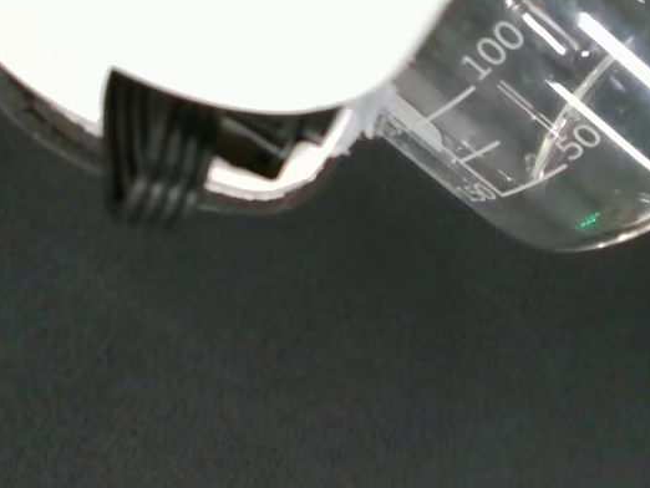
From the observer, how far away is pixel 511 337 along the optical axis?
0.293m

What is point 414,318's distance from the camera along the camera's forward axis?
282 millimetres

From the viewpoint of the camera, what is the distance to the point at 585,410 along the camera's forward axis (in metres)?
0.304

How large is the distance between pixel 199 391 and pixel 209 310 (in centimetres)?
2.8

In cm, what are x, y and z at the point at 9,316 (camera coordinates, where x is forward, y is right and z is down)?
(24.6, -10.1, 2.3)

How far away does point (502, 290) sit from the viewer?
0.290m

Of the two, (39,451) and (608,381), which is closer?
(39,451)

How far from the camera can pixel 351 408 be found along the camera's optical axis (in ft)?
0.915

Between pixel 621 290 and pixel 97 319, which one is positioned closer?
pixel 97 319

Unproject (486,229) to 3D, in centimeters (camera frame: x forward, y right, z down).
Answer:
(28.5, 6.0, -0.5)

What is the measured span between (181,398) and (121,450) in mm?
26

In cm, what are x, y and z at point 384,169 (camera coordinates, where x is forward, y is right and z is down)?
(27.3, 2.1, -2.7)

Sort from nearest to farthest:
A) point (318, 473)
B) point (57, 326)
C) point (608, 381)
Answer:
point (57, 326)
point (318, 473)
point (608, 381)

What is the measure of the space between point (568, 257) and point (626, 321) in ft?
0.124

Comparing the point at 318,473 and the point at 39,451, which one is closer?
the point at 39,451

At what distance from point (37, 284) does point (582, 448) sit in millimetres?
214

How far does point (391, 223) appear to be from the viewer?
0.904 ft

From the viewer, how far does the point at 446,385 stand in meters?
0.288

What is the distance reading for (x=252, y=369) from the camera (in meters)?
0.268

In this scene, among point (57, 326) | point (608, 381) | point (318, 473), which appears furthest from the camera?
point (608, 381)

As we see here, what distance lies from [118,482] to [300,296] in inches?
3.44

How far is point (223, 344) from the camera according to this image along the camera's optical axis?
265 millimetres

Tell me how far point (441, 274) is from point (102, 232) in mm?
122
